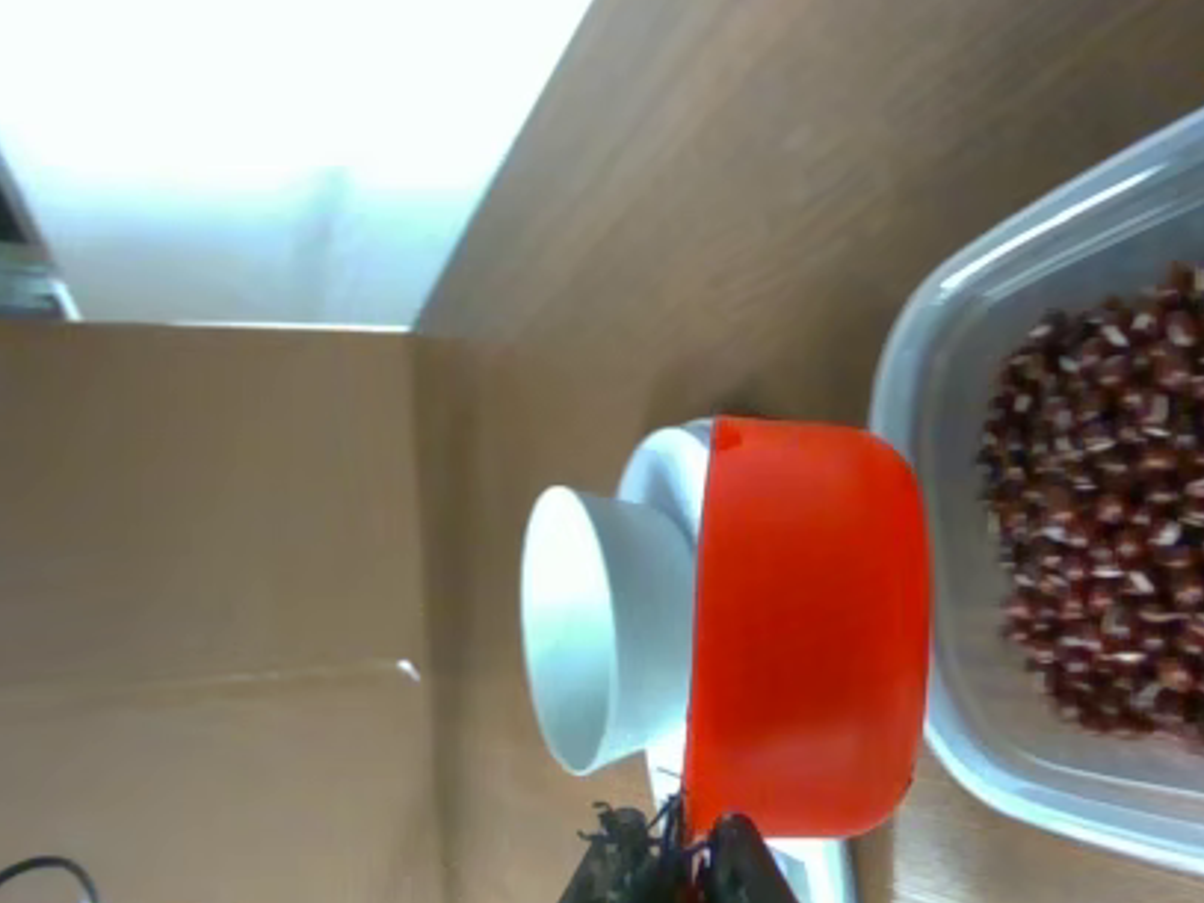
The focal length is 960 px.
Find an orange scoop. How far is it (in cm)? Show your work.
Location: (812, 540)
Endpoints: (798, 834), (823, 427)
Apparent span = sqrt((823 - 798)**2 + (834 - 427)**2) = 408 px
Actual span ~ 4.9 cm
Distance from the camera = focal length * actual span / apparent span = 960 * 4.9 / 408 = 11.5 cm
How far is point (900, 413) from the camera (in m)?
0.22
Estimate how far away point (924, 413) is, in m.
0.22
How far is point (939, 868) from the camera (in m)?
0.32
